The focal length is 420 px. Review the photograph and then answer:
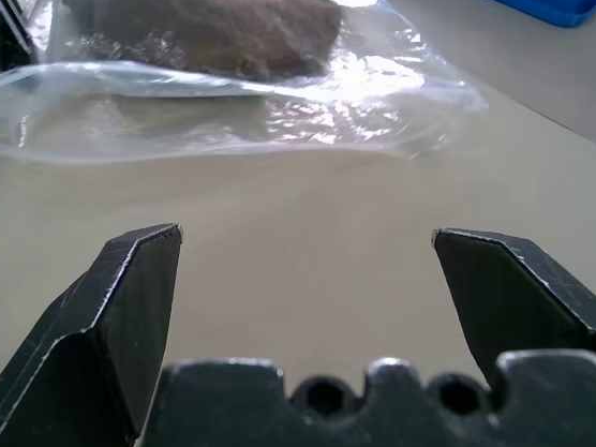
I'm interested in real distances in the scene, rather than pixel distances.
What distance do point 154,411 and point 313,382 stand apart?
0.021 m

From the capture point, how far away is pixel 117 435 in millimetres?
64

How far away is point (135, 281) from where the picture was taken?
6.9 centimetres

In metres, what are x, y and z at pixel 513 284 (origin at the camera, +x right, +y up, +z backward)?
(0.036, -0.010, -0.073)

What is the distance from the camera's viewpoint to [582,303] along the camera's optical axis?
0.209 feet

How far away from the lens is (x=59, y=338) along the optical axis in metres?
0.055

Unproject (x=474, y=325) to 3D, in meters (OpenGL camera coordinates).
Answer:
(0.035, -0.020, -0.086)

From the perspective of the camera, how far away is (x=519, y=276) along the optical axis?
0.235 feet

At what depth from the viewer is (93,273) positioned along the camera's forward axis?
6.6cm

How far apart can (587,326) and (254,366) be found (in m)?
0.046

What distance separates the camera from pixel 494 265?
0.258 feet

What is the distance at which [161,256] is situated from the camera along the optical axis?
8.5cm

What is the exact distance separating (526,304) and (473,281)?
16mm

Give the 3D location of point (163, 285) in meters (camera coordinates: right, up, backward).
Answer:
(-0.028, -0.013, -0.085)

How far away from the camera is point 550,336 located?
0.066 m
